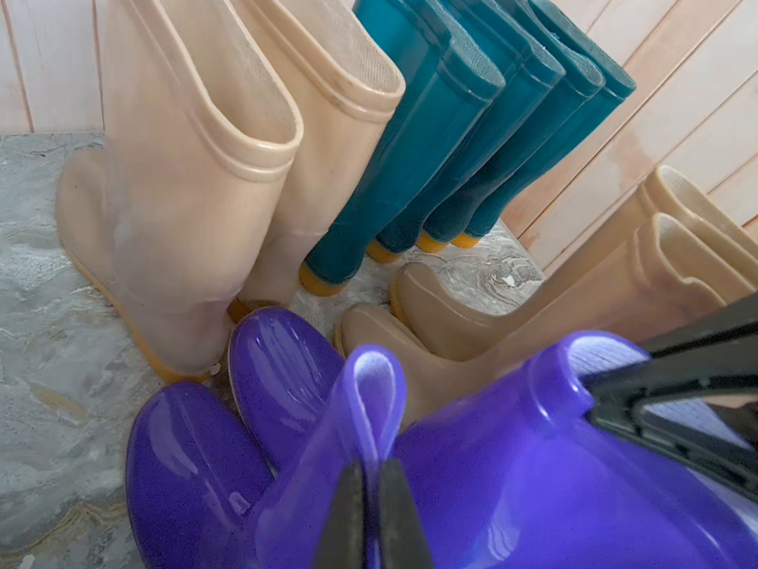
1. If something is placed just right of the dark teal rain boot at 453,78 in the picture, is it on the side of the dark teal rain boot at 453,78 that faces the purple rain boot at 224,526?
no
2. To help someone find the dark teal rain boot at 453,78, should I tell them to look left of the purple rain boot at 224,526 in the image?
no
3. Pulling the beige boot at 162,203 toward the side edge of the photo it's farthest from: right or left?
right
